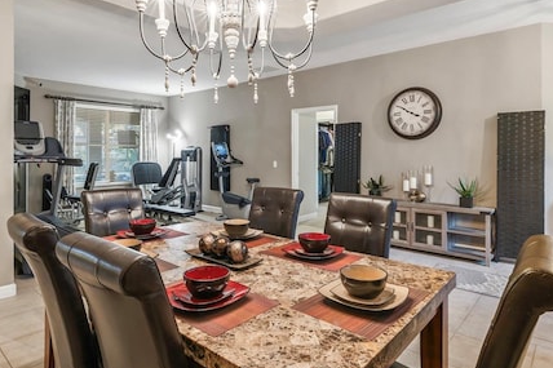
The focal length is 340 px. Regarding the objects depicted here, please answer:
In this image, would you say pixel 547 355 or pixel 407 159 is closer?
pixel 547 355

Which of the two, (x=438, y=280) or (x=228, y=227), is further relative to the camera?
(x=228, y=227)

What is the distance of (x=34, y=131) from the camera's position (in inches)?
154

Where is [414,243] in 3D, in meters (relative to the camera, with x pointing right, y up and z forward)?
(1.76, -0.74, 4.45)

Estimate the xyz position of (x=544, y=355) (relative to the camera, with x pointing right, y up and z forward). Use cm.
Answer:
(173, -109, 232)

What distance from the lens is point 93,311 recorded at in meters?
1.01

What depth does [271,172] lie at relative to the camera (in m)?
6.31

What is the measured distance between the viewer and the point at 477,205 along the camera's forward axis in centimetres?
424

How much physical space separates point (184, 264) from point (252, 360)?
0.85 m

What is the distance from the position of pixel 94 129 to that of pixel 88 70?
78.5 inches

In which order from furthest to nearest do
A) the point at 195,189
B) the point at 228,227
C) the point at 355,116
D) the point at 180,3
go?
the point at 195,189 > the point at 355,116 > the point at 180,3 > the point at 228,227

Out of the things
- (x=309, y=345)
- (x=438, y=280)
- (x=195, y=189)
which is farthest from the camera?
(x=195, y=189)

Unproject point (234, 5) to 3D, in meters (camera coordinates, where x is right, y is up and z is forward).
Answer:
(-0.22, 0.92, 1.66)

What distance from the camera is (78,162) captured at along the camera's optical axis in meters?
4.04

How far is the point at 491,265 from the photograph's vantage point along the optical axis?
3.97 meters

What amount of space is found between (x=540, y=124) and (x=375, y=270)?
12.0 ft

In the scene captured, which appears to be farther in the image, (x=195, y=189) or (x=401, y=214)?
(x=195, y=189)

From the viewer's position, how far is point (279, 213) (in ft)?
8.35

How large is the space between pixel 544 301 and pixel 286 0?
3306 millimetres

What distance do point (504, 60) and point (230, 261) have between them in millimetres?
4122

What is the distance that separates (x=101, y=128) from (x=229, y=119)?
304 centimetres

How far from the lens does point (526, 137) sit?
3795 millimetres

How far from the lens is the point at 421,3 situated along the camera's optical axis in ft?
8.81
